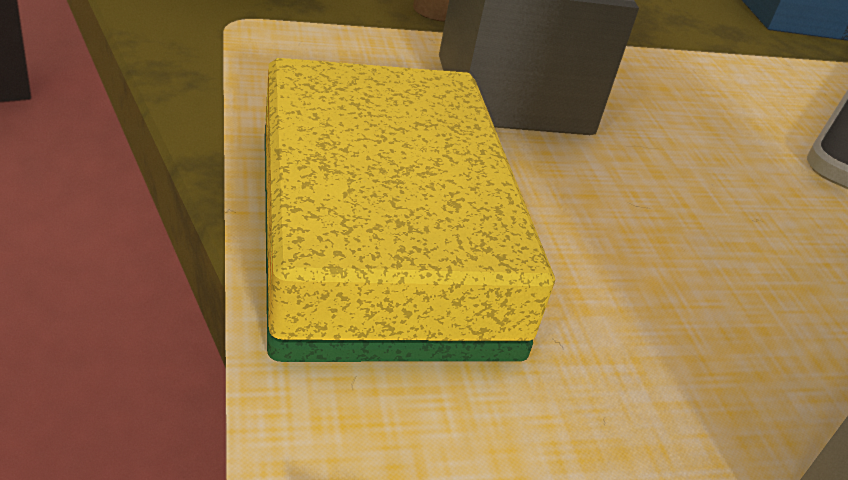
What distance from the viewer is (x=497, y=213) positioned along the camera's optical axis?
19.5cm

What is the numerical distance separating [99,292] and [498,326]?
52.84 inches

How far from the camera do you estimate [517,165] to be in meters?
0.26

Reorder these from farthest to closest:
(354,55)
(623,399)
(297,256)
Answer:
(354,55), (623,399), (297,256)

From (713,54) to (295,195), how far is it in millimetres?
243

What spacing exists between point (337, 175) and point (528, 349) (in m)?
0.06

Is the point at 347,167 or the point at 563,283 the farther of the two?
the point at 563,283

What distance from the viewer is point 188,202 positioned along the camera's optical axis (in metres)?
0.23

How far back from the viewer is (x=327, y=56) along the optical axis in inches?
11.82

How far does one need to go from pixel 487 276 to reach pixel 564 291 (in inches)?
1.90

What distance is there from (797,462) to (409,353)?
0.296ft

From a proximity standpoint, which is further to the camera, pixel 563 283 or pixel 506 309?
pixel 563 283

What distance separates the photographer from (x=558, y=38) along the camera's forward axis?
26.0cm

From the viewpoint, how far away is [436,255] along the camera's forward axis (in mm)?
179

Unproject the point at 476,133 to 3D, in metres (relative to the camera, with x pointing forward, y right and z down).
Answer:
(0.222, 0.014, -0.028)

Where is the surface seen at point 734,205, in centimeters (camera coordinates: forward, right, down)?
(26.7, 10.0, -1.1)

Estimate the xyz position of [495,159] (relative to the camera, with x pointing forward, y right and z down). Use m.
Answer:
(0.213, 0.018, -0.021)

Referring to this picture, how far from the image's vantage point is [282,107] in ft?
0.71

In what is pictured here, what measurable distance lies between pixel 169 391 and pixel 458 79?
44.54 inches

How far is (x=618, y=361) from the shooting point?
20.2 cm

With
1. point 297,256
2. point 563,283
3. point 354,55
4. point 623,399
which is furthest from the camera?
point 354,55

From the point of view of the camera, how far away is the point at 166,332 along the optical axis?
1.36m
